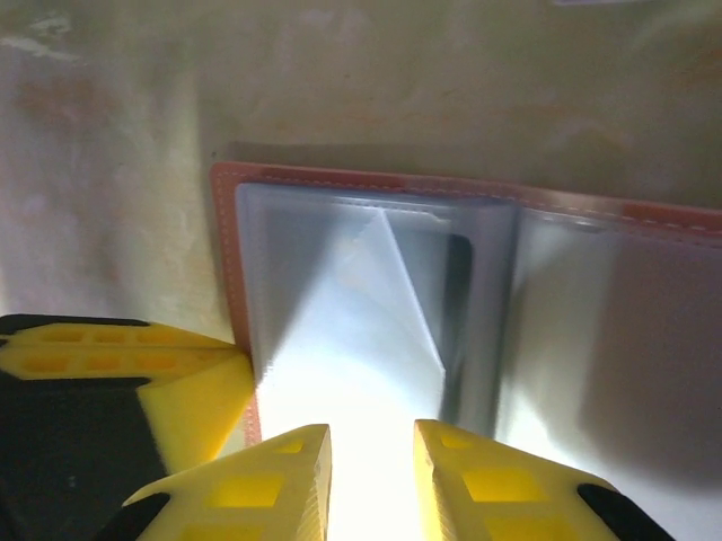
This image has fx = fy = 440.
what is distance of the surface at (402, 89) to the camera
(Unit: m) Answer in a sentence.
Looking through the camera, the surface at (402, 89) is about 0.092m away.

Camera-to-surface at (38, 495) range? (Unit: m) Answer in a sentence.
Looking through the camera, the surface at (38, 495) is about 0.096m away.

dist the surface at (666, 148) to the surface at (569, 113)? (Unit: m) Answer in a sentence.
In the real scene, the surface at (666, 148) and the surface at (569, 113) are separated by 0.016m, point to point.

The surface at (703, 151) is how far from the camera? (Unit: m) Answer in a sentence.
The picture puts the surface at (703, 151) at a depth of 0.069m.

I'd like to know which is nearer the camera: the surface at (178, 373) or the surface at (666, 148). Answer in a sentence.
Of the surface at (666, 148) and the surface at (178, 373), the one nearer the lens is the surface at (666, 148).

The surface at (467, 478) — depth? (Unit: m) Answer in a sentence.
From the lens, the surface at (467, 478) is about 0.069m away.

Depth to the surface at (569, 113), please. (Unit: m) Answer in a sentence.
Looking through the camera, the surface at (569, 113) is about 0.077m away.

